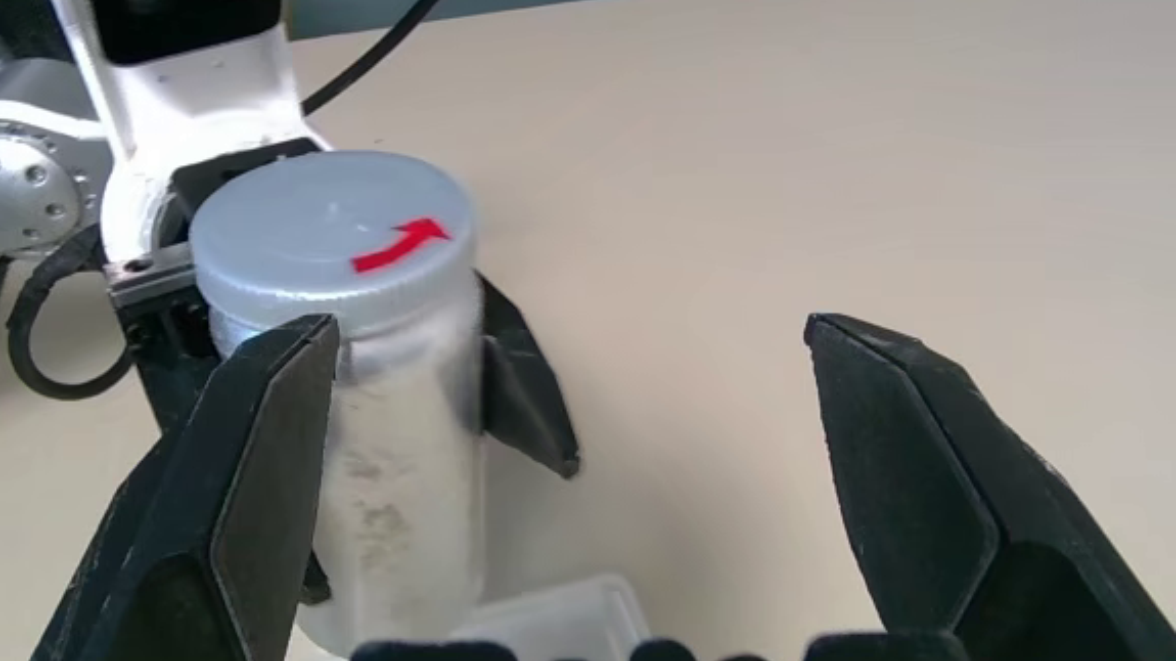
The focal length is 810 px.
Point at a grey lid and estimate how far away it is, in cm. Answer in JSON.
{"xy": [360, 236], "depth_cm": 14.0}
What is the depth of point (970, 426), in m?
0.088
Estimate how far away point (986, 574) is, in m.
0.076
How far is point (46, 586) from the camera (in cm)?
29.1
